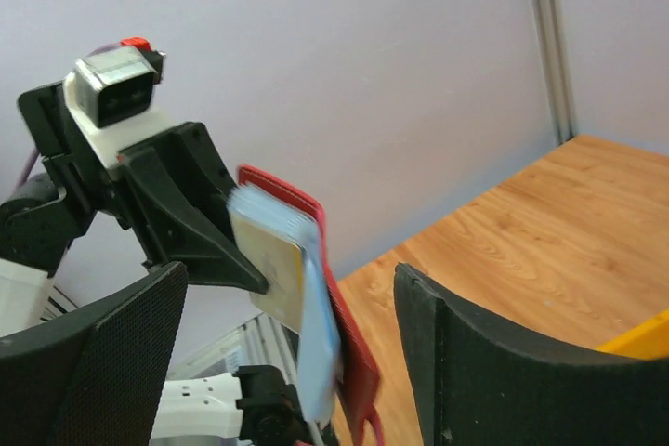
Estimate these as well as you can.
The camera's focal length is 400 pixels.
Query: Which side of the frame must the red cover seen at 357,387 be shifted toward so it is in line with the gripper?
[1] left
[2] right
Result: [1]
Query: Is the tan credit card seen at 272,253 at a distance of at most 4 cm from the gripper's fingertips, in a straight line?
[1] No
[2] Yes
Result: [1]
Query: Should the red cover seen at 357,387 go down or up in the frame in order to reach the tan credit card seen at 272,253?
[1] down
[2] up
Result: [2]
